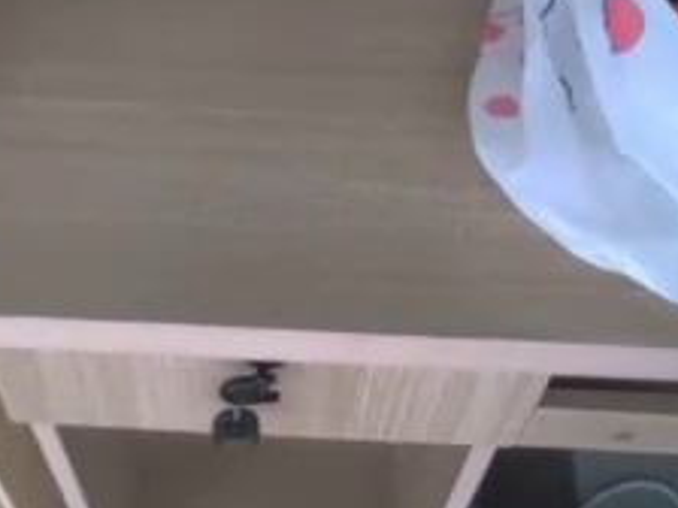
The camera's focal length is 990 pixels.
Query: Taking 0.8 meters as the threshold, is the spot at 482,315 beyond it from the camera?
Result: no
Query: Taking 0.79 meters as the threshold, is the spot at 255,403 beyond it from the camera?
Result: no
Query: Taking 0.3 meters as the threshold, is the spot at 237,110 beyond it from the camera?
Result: yes
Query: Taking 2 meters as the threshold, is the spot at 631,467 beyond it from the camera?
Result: no
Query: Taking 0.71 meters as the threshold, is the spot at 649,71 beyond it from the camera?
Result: no
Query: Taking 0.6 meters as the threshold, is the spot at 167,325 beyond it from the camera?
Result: no
